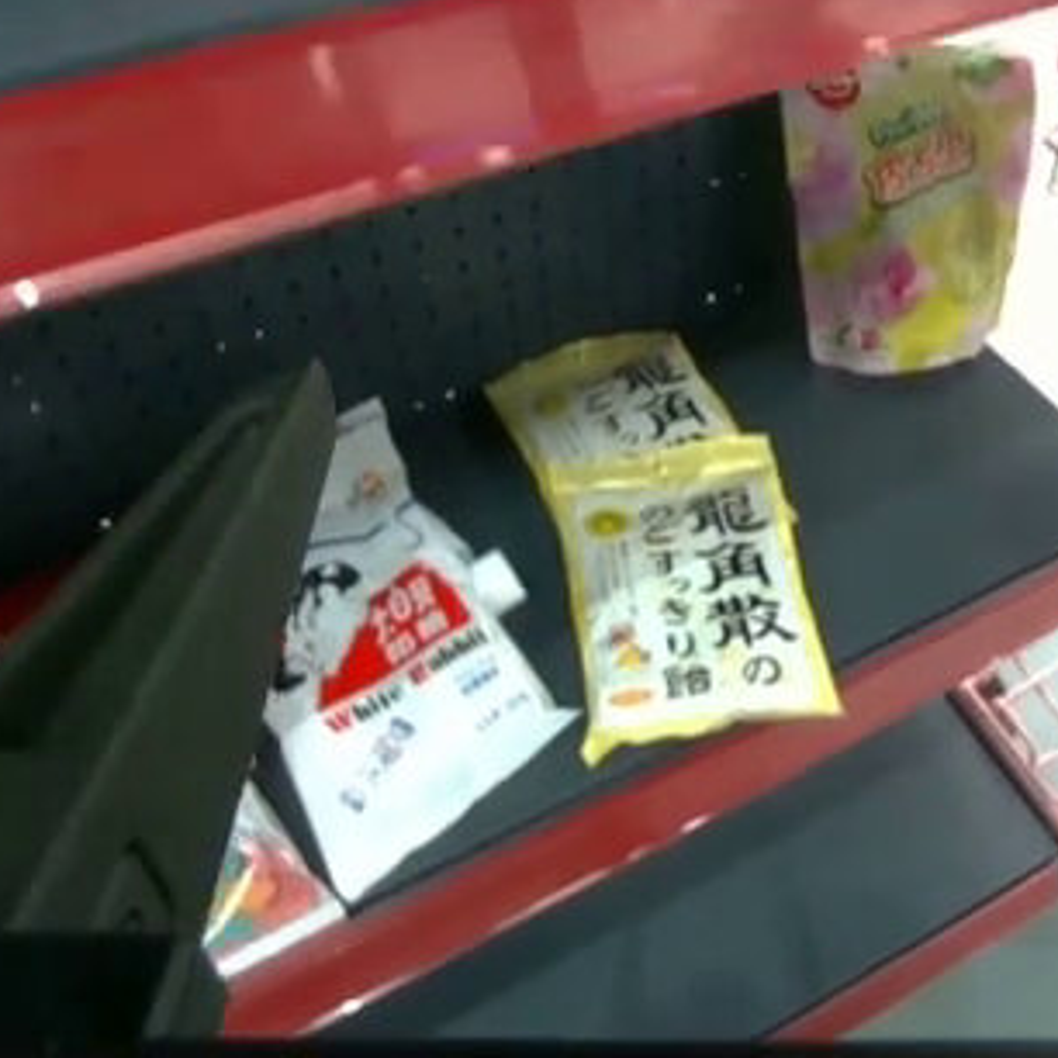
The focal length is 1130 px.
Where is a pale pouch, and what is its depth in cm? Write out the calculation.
Position in the image: (911, 202)
Endpoints: (797, 221), (1021, 199)
Span in pixels = √((1021 − 797)² + (221 − 199)²) = 225 px
Real span ≈ 14.8 cm
Distance from the camera = focal length × real span / span in pixels = 1130 × 14.8 / 225 = 74.3 cm
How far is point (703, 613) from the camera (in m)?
0.59
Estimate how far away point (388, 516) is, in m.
0.60
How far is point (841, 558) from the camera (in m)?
0.65
